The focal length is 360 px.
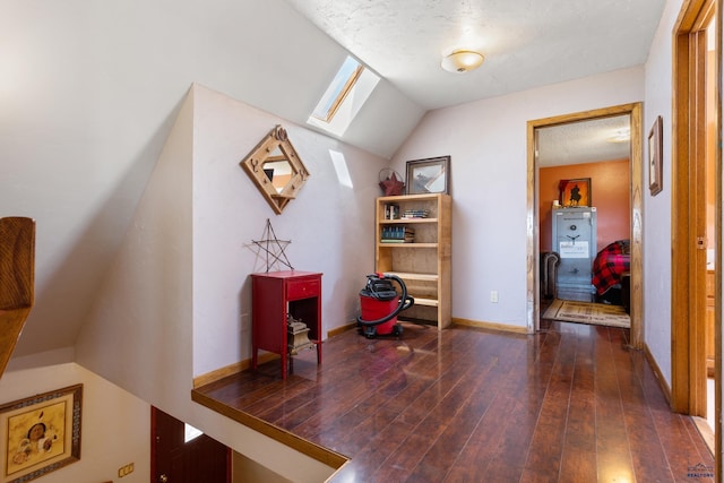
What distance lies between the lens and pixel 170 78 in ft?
7.38

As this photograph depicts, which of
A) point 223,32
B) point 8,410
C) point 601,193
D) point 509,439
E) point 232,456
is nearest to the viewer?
point 509,439

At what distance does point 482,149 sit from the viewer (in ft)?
13.0

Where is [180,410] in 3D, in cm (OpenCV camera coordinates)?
(-124, 115, 245)

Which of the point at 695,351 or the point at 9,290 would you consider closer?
the point at 9,290

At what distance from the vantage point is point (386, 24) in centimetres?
262

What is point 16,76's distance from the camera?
5.88 feet

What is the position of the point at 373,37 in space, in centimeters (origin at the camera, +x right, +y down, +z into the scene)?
(9, -159, 280)

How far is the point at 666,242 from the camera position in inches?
89.6

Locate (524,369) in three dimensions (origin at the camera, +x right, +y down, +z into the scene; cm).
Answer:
(122, 96, 269)

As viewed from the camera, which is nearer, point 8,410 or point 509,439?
point 509,439

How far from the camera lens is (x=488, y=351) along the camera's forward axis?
3.12 m

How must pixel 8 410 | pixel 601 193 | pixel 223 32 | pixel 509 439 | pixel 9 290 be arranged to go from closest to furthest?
pixel 9 290 → pixel 509 439 → pixel 223 32 → pixel 8 410 → pixel 601 193

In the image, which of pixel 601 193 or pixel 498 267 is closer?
pixel 498 267

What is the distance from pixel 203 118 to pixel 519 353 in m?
3.07

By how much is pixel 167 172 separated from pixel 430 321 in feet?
10.1

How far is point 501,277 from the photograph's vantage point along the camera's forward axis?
385 cm

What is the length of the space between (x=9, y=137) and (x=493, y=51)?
3357 mm

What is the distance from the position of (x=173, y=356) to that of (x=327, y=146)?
229cm

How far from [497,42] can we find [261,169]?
2.13m

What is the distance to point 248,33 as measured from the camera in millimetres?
2361

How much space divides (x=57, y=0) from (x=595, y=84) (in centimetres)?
409

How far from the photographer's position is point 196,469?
14.4ft
